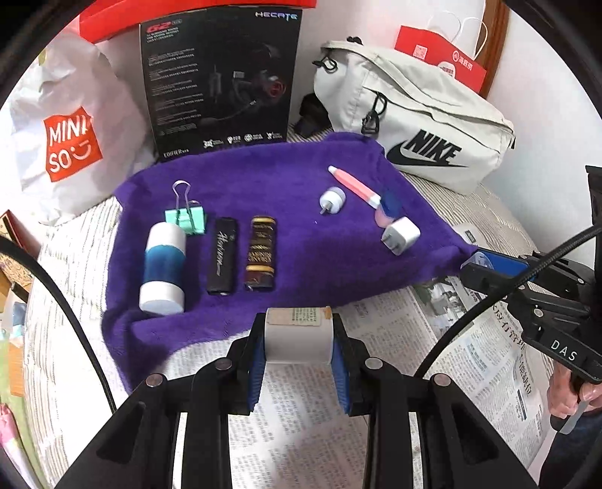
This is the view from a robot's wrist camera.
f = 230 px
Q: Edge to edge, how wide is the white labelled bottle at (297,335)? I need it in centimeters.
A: The breadth of the white labelled bottle at (297,335) is about 3.1 centimeters.
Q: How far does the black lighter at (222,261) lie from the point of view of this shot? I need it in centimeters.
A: From the viewpoint of this photo, the black lighter at (222,261) is 18.9 centimeters away.
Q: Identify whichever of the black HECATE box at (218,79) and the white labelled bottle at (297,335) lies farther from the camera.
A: Given the black HECATE box at (218,79) and the white labelled bottle at (297,335), the farther one from the lens is the black HECATE box.
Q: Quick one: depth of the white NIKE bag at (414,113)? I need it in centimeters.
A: The white NIKE bag at (414,113) appears at a camera distance of 25.4 centimeters.
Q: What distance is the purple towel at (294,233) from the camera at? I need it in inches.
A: The purple towel at (294,233) sits 9.0 inches from the camera.
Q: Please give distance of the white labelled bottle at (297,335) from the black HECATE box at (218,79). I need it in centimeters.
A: The vector from the white labelled bottle at (297,335) to the black HECATE box at (218,79) has a length of 31.9 centimeters.
